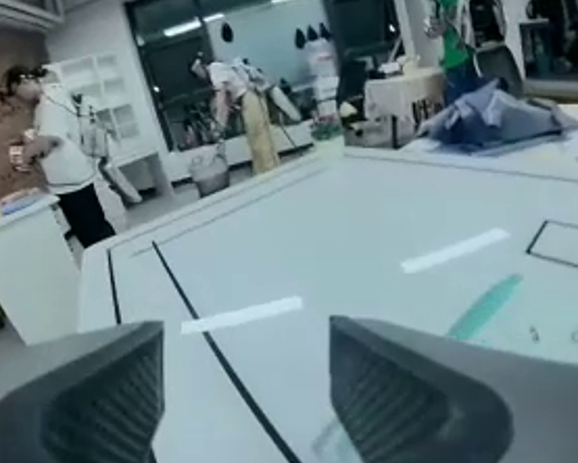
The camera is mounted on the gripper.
From the look of it, the spot at 230,1 is 3.23 meters from the camera.
The photo places the spot at 176,80 at a depth of 3.54 meters.
The camera is separated from the spot at 378,28 by 3.61 meters.
The camera is separated from the spot at 387,40 by 3.70 meters.
Of the spot at 462,159 and the spot at 286,21, the one sitting further away is the spot at 286,21.
Measured from the camera, the spot at 349,213 is 0.43 meters away.
